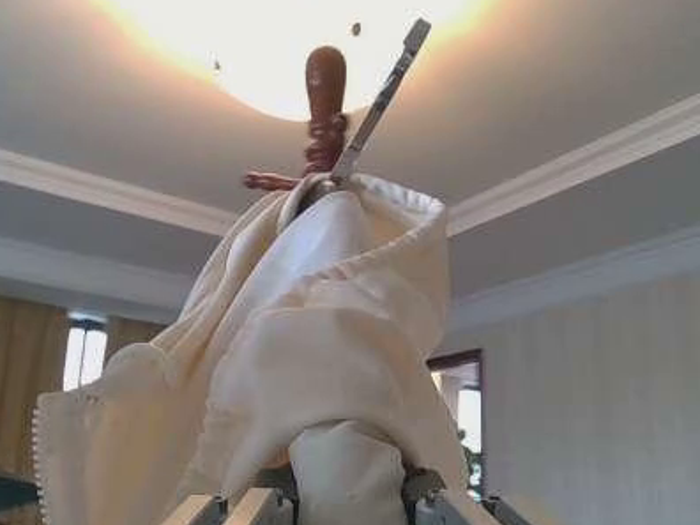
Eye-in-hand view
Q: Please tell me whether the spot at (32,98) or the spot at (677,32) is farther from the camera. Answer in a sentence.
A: The farther one is the spot at (32,98).
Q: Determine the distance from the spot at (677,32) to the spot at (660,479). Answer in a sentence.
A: I'd say 240 cm.
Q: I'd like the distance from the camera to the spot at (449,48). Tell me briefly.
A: Looks like 268 cm.
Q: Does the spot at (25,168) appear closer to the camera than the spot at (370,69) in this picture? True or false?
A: False.
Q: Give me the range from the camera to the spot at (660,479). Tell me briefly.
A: About 379 cm from the camera.
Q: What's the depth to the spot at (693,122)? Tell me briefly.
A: Close to 297 cm.
